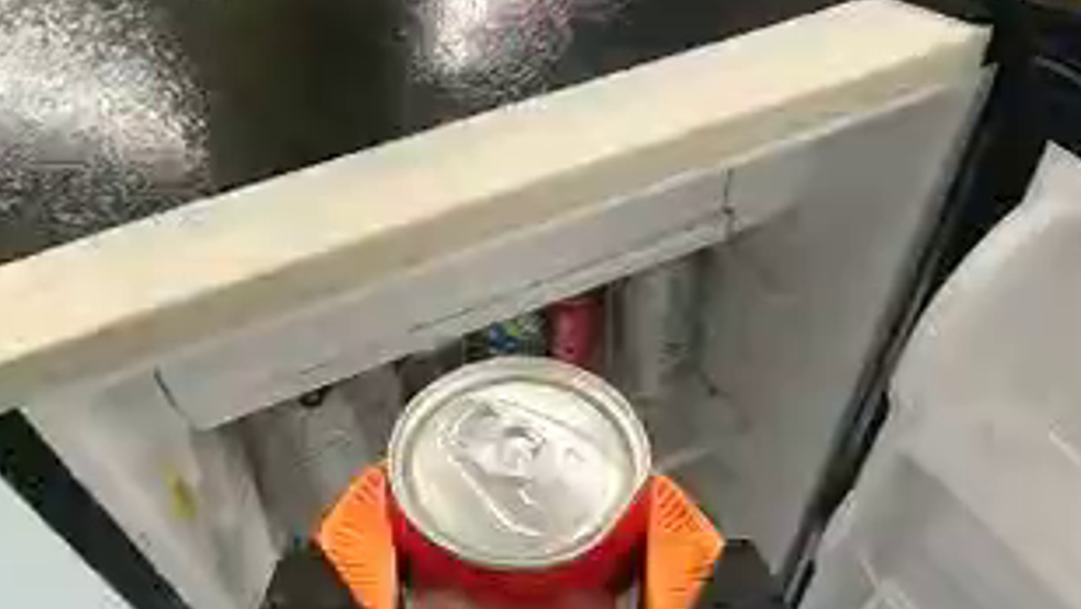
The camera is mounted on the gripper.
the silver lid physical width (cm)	5.3
